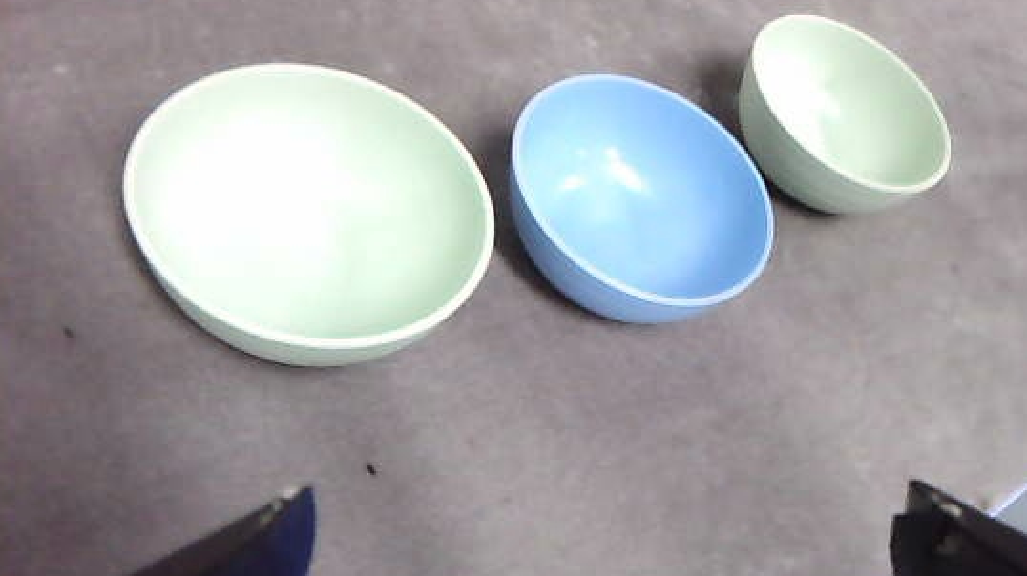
Which edge of the photo, right or left, is the pale green bowl located at (x=312, y=210) nearer to?
A. right
B. left
B. left

Should a centred tool travel away from or towards the left side of the frame to grab the pale green bowl located at (x=312, y=210)?
A. away from
B. towards
B. towards

